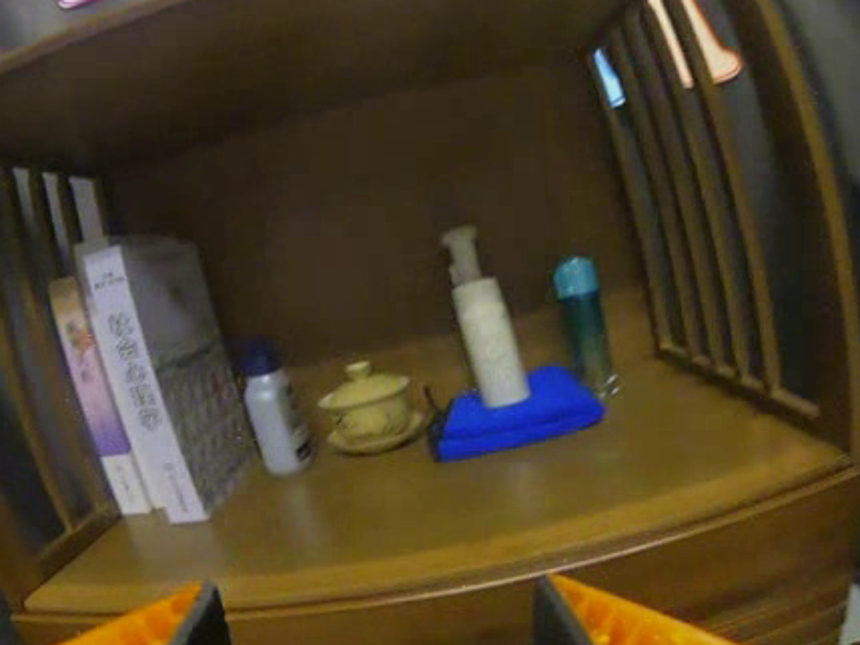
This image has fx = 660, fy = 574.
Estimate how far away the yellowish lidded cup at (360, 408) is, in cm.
56.9
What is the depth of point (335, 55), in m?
0.46
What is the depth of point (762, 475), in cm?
32.2
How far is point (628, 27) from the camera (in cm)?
46.5
